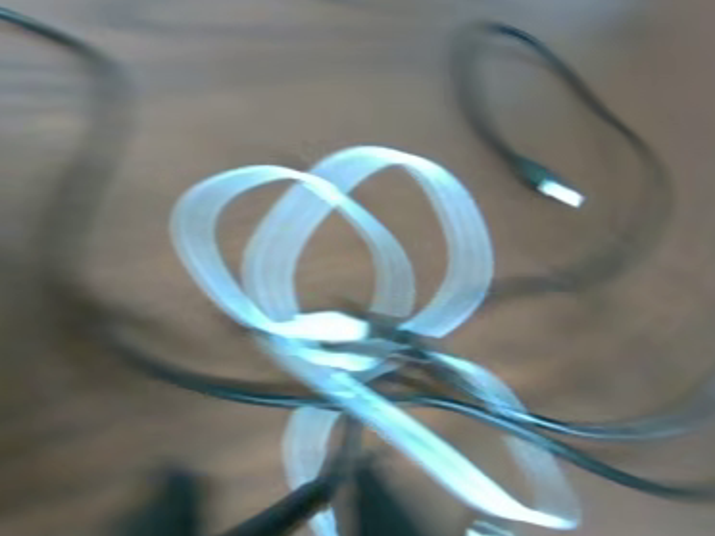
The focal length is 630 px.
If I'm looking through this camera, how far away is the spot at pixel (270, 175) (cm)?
Around 28.4 centimeters.
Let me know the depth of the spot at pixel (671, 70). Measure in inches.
I'd say 21.3 inches.
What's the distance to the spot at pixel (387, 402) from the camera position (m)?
The camera is 0.251 meters from the spot at pixel (387, 402).
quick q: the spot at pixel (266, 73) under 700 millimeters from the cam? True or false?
true
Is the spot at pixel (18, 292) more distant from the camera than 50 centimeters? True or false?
false
